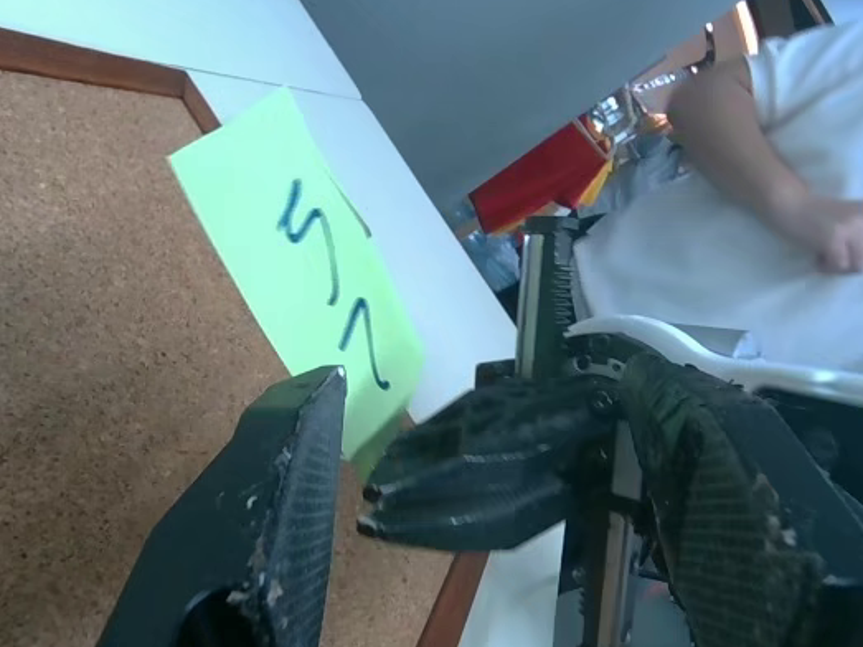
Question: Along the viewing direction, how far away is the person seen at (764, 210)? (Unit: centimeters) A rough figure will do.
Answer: The camera is 79 centimeters from the person seen at (764, 210).

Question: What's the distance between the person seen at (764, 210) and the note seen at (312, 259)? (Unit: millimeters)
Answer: About 795 millimeters apart.

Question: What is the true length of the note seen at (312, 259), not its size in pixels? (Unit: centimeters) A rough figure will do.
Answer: I'd guess 7 centimeters.

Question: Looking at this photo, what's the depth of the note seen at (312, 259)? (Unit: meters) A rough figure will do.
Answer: 0.13 meters, roughly.

